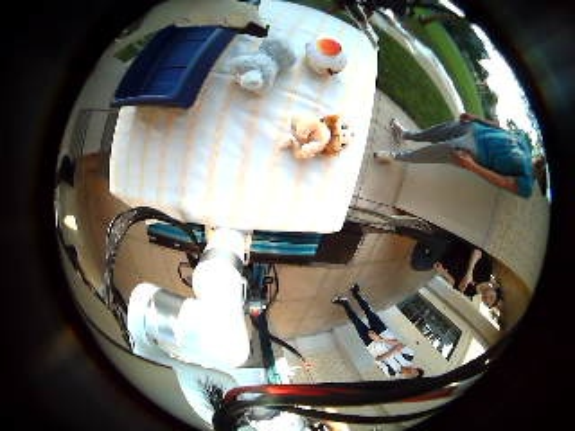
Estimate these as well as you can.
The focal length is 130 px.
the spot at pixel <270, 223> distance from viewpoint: 31.8 centimeters
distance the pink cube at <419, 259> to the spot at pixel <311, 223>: not in this picture
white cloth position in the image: <207, 171>
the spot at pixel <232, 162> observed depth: 25.8 centimeters
